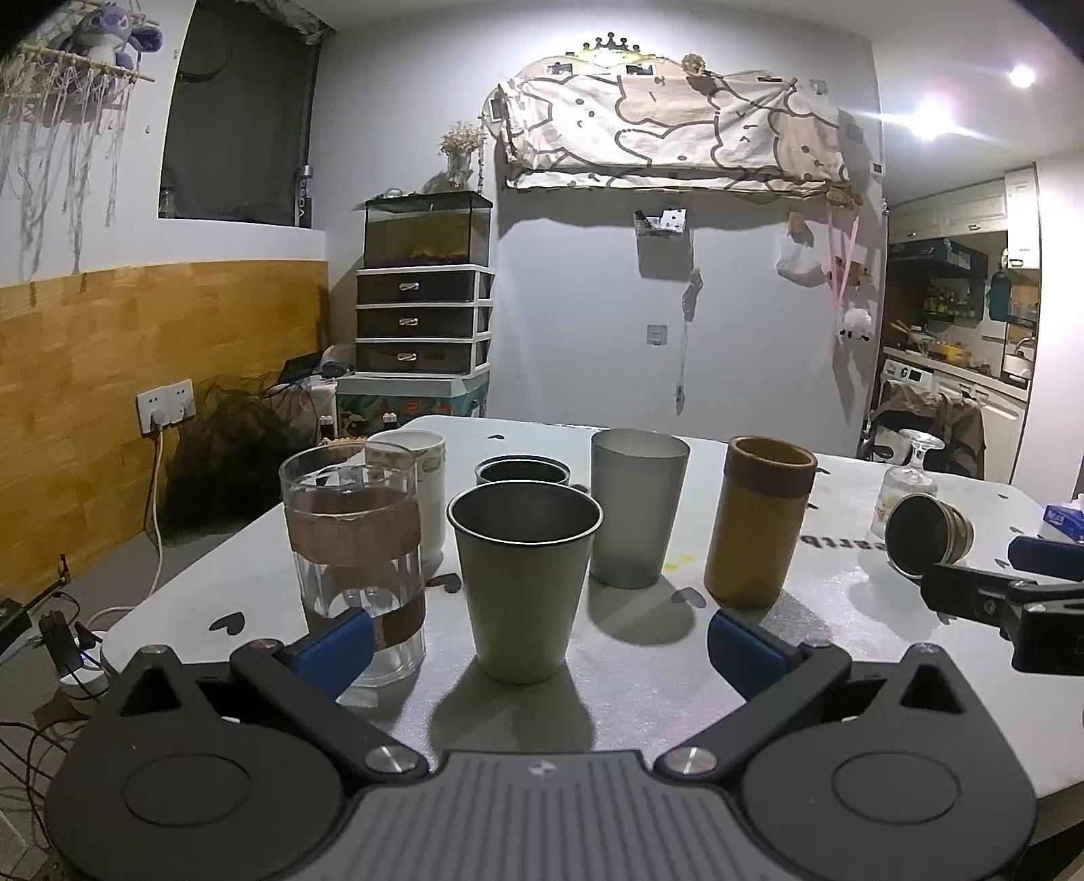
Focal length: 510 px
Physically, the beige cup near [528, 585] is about 4.6 inches in length.
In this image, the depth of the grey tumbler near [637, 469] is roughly 13.7 inches.
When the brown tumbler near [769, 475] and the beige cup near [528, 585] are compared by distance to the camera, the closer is the beige cup.
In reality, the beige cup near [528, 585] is 2.6 inches wide.
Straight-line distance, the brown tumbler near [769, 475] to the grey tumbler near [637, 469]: 3.7 inches.
